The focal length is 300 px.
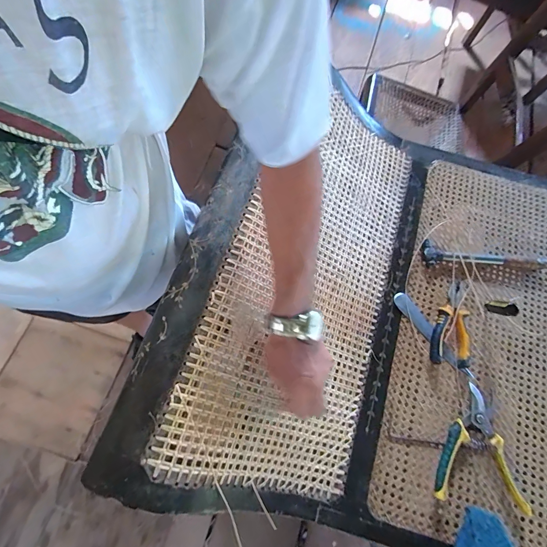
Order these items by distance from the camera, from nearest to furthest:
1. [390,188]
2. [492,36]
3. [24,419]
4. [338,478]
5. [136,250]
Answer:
[136,250] → [338,478] → [390,188] → [24,419] → [492,36]

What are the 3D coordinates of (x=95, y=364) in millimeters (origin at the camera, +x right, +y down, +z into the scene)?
(-664, 341, 1142)

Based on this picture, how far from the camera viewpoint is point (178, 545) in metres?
1.071

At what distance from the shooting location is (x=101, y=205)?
30.4cm

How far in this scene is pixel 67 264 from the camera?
0.321 meters

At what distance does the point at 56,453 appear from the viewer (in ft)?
3.436

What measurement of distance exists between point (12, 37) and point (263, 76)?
158 millimetres

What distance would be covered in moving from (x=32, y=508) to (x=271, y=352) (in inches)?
46.87

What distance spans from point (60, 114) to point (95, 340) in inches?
46.25

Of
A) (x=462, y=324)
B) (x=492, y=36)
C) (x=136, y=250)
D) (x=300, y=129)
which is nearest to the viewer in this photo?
(x=300, y=129)

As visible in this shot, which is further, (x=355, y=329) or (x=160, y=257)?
(x=355, y=329)

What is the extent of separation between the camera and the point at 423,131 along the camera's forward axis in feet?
3.914

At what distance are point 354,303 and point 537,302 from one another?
1.171 feet

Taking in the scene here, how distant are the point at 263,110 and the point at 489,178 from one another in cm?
58.9

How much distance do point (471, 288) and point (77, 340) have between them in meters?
1.276

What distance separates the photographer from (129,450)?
359 millimetres

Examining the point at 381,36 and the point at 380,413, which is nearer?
the point at 380,413

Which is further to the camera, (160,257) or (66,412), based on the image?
(66,412)

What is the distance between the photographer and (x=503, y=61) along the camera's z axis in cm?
102.6

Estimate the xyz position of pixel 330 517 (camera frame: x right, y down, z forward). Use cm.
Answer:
(8.6, 37.0, 46.0)

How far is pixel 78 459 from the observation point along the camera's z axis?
105.2 cm

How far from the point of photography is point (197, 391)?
389 millimetres

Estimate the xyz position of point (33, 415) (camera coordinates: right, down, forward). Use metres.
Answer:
(-0.839, 0.499, 1.074)
